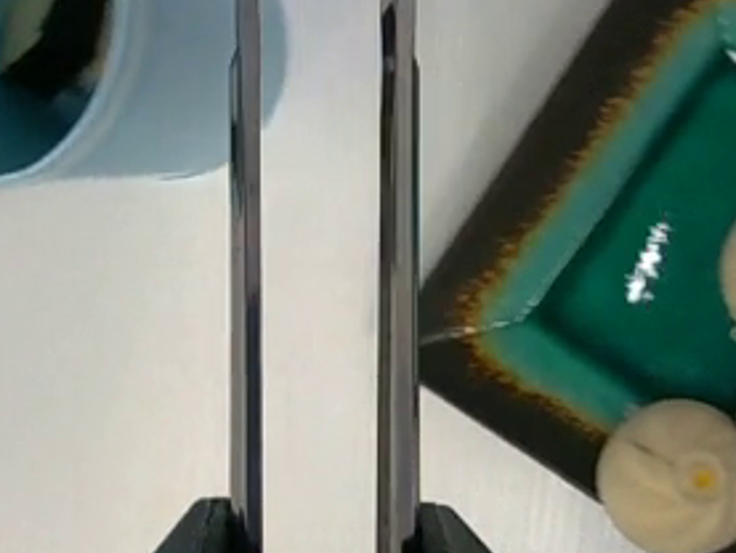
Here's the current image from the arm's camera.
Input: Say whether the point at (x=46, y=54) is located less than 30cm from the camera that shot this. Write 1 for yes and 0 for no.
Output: 0
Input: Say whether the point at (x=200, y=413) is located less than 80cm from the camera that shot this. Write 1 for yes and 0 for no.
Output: 1
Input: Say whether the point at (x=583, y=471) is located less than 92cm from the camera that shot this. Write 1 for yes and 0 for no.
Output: 1
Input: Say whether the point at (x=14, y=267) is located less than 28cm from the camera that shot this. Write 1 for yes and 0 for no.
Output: 0
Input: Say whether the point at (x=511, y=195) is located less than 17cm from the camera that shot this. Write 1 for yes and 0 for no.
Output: 0
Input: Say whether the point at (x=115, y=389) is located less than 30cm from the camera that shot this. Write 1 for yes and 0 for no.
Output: 0
